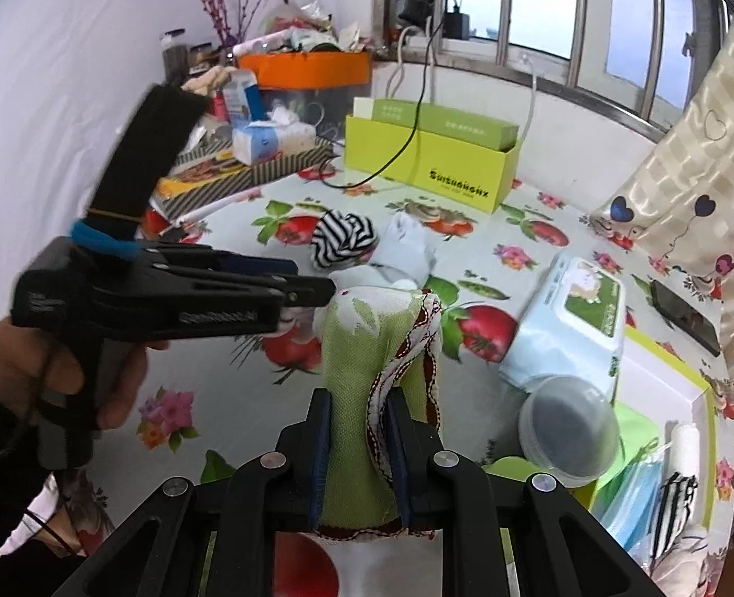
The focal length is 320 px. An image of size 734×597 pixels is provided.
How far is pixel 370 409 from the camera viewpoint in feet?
0.361

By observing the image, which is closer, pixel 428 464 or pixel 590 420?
pixel 428 464

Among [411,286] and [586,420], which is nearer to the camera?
[586,420]

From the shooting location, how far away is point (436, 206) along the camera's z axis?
0.440 m

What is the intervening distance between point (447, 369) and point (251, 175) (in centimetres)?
41.6

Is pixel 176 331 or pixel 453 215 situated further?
pixel 453 215

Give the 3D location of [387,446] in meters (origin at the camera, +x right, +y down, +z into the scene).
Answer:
(0.007, 0.051, 0.103)

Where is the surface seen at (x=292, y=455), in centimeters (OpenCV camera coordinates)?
(-2.0, 4.3, 8.0)

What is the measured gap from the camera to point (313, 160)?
537 millimetres

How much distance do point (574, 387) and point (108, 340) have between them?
24.2cm

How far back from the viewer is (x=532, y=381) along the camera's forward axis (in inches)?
7.90

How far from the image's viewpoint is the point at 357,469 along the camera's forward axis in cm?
10.6

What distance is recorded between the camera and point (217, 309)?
116 millimetres

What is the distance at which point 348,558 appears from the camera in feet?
0.460

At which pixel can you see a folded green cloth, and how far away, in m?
(356, 372), 0.125 m

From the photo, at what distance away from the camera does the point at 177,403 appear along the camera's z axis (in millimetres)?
206

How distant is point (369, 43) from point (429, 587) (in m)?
0.812

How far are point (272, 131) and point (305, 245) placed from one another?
30.4cm
